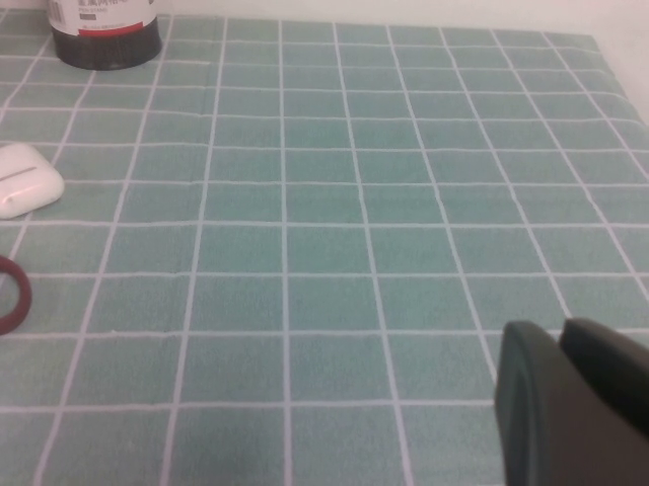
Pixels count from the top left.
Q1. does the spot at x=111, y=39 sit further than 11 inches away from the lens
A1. Yes

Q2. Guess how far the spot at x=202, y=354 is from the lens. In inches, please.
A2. That's 11.0 inches.

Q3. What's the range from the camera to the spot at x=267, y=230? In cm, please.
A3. Close to 34.3 centimetres.

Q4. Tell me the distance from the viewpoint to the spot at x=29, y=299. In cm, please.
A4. Estimated at 29.0 centimetres.

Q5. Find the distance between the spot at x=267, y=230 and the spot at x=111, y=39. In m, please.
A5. They're about 0.220 metres apart.

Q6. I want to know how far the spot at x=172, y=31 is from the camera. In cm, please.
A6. I'd say 51.2 centimetres.

